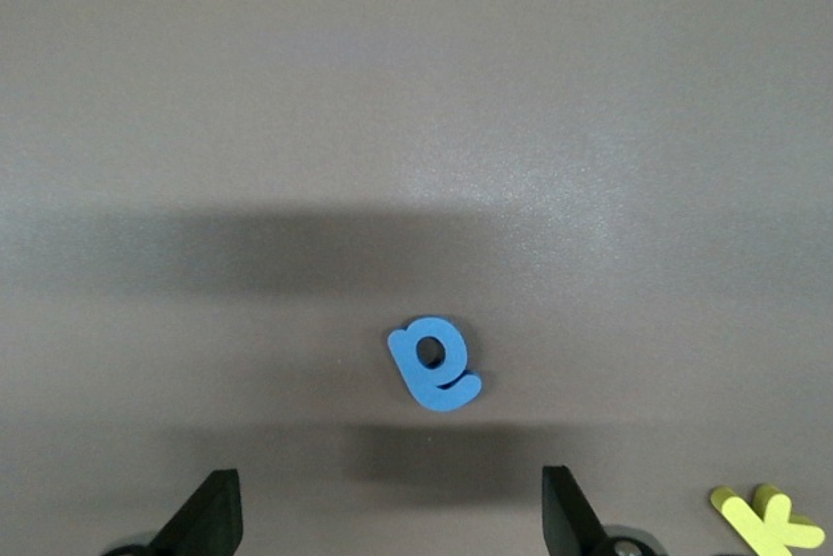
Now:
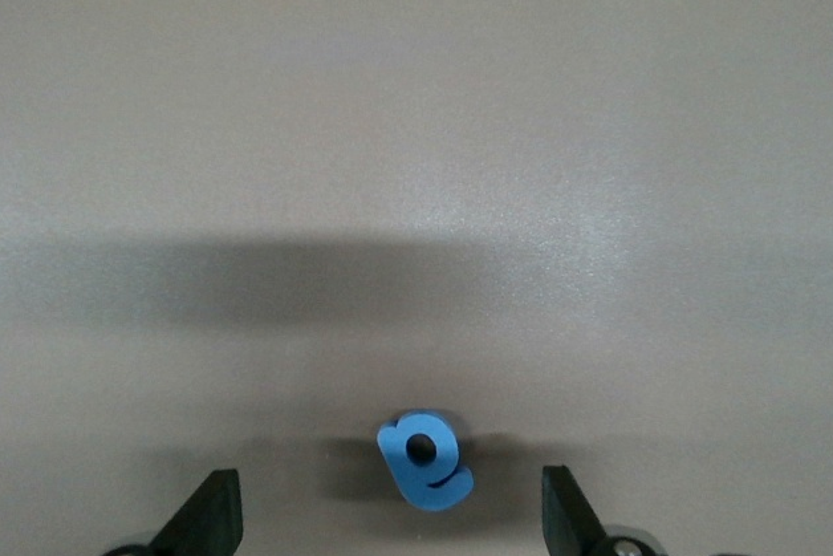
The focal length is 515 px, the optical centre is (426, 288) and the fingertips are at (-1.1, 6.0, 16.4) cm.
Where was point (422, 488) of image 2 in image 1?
[432, 390]
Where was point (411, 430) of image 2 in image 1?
[421, 333]
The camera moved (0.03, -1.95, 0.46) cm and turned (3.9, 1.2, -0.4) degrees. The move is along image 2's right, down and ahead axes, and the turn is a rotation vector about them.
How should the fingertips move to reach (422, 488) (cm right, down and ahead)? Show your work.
Match in image 1: (432, 390)
Lens distortion: small
Corrected for the turn = (432, 390) rotated by (-3.9, -1.2, 0.4) degrees = (420, 427)
Disparity in y = 427 - 488 = -61 px
Pixels from centre = 427 - 288 = 139 px
Depth = (focal length · move down - pixels from centre · move ahead) / disparity = (515 · (-1.95) - 139 · 0.46) / (-61) = (-1004.25 - 63.94) / (-61) = -1068.19 / (-61) = 17.5 cm
Right of the camera = (x - centre x) · depth / focal length = (422 - 426) · 17.5 / 515 = -0.1 cm
Down from the camera = (y - centre y) · depth / focal length = (488 - 288) · 17.5 / 515 = 6.8 cm
From the fingertips = (right, down, depth) - fingertips = (-0.1, 6.8, 17.5) - (-1.1, 6.0, 16.4) = (1.0, 0.8, 1.1) cm
Between the fingers? maybe
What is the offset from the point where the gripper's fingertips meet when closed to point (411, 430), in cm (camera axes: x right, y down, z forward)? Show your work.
Match in image 1: (421, 333)
Lens distortion: small
Corrected for the turn = (421, 333) rotated by (-3.9, -1.2, 0.4) degrees = (410, 369)
Disparity in y = 369 - 430 = -61 px
Pixels from centre = 369 - 288 = 81 px
Depth = (focal length · move down - pixels from centre · move ahead) / disparity = (515 · (-1.95) - 81 · 0.46) / (-61) = (-1004.25 - 37.26) / (-61) = -1041.51 / (-61) = 17.1 cm
Right of the camera = (x - centre x) · depth / focal length = (411 - 426) · 17.1 / 515 = -0.5 cm
Down from the camera = (y - centre y) · depth / focal length = (430 - 288) · 17.1 / 515 = 4.7 cm
From the fingertips = (right, down, depth) - fingertips = (-0.5, 4.7, 17.1) - (-1.1, 6.0, 16.4) = (0.6, -1.3, 0.7) cm
Between the fingers? maybe
